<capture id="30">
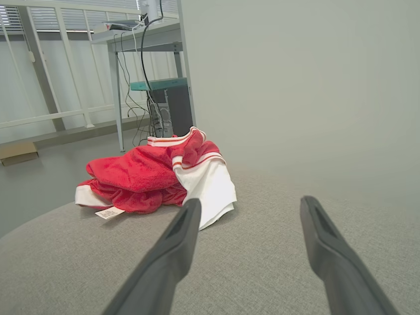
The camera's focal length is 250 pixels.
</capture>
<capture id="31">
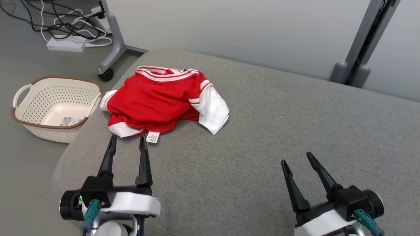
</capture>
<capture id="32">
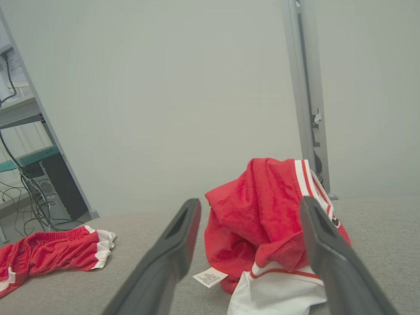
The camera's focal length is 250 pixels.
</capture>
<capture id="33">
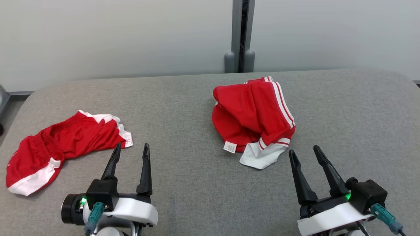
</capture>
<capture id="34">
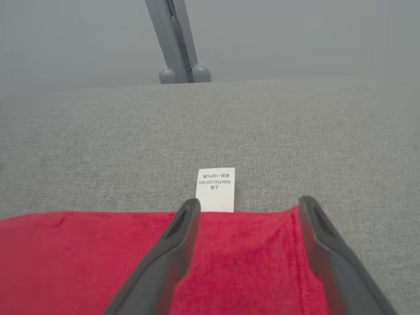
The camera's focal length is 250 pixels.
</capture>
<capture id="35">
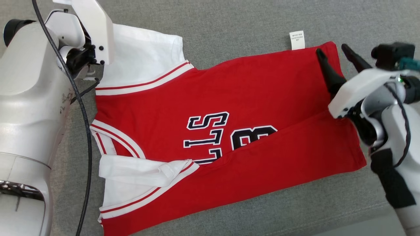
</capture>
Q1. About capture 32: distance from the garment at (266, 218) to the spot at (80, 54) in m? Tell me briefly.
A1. Roughly 0.915 m.

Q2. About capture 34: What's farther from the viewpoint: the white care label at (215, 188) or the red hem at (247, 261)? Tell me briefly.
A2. It would be the white care label.

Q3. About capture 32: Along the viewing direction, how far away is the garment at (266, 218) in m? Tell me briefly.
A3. About 0.226 m.

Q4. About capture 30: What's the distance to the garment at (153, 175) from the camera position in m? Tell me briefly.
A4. Somewhere near 0.366 m.

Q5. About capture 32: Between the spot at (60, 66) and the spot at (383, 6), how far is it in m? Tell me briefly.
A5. Straight line: 1.001 m.

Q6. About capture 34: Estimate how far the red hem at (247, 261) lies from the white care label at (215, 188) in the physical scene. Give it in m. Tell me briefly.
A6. Just about 0.050 m.

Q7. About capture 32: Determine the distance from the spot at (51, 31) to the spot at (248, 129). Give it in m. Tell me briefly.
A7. Just about 0.745 m.

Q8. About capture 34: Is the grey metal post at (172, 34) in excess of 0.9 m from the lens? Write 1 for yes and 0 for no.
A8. 0

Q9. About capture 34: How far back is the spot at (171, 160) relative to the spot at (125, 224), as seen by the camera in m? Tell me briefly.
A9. Around 0.041 m, I think.

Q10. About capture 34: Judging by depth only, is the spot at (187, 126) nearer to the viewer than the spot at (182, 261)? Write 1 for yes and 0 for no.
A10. 0

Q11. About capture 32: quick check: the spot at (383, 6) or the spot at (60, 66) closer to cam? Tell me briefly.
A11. The spot at (383, 6), by the look of it.

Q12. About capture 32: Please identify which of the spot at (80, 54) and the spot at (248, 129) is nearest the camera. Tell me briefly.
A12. Looks like the spot at (248, 129).

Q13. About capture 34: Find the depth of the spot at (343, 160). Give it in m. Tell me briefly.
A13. It's 0.180 m away.

